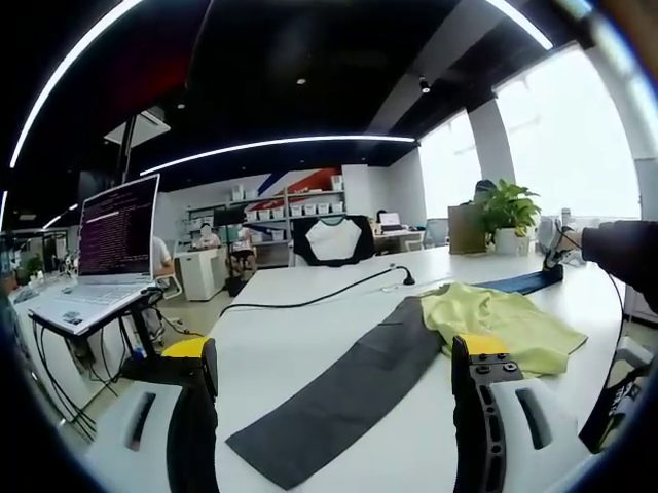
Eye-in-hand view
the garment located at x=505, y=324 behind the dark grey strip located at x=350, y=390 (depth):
0.06 metres
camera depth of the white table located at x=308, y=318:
0.45 metres
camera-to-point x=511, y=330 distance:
0.25 metres
